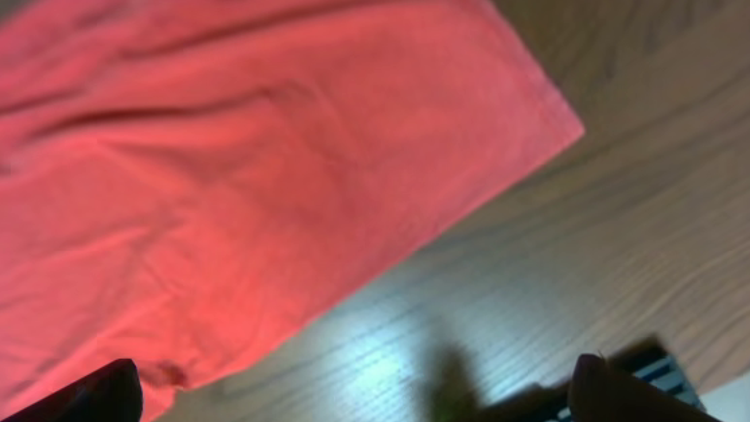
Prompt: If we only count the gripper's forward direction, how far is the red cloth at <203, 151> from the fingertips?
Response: About 11.9 in

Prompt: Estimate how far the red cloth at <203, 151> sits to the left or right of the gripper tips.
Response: Left 5.1 in

